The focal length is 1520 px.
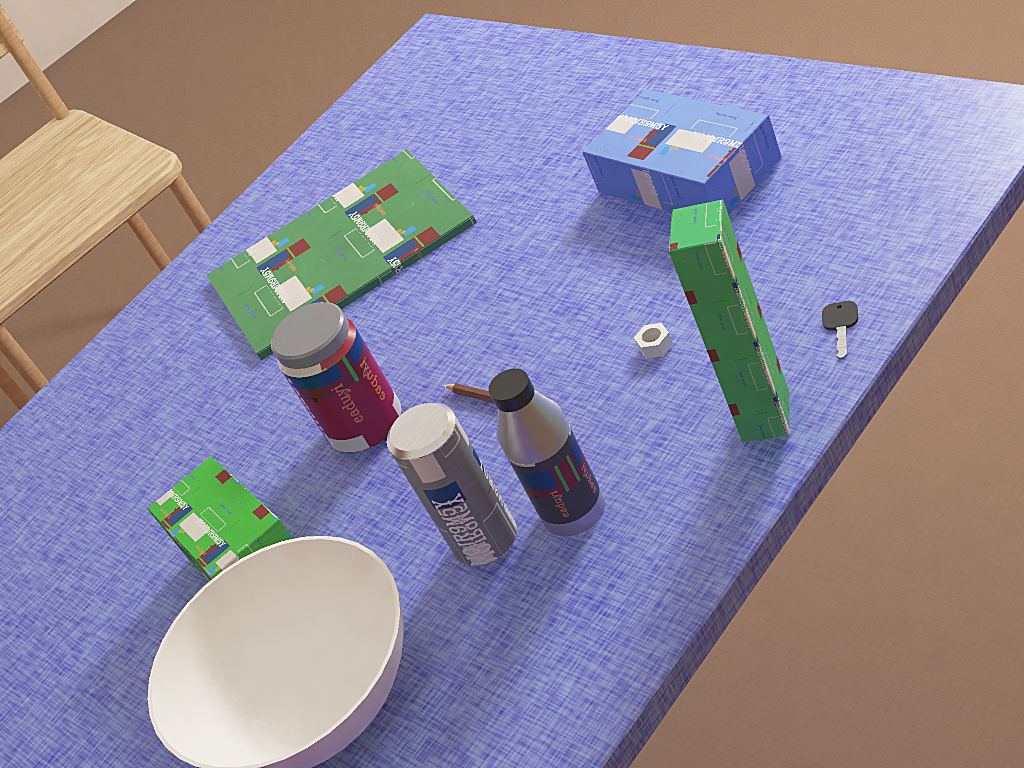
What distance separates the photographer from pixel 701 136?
1.34 meters

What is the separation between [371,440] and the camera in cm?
127.9

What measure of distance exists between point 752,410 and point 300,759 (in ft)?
1.33

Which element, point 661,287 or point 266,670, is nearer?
point 266,670

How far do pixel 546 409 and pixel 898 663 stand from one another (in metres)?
1.00

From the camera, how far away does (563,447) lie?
1088 mm

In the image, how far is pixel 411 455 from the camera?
3.499 feet

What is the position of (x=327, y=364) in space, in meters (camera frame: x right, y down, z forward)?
(-0.148, -0.016, 1.223)

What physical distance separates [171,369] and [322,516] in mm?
308

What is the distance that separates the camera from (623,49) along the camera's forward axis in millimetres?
1583

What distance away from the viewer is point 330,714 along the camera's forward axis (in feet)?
3.61

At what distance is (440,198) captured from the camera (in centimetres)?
149.7

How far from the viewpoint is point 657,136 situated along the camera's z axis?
4.489ft

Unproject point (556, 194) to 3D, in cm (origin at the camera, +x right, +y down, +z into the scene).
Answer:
(4.2, -18.1, 144.8)

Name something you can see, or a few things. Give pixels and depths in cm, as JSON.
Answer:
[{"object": "nut", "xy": [656, 345], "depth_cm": 123.2}, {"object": "bottle", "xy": [545, 455], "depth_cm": 108.2}]

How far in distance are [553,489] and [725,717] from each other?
932 mm

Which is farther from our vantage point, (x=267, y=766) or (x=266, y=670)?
(x=266, y=670)

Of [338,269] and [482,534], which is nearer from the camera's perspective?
[482,534]
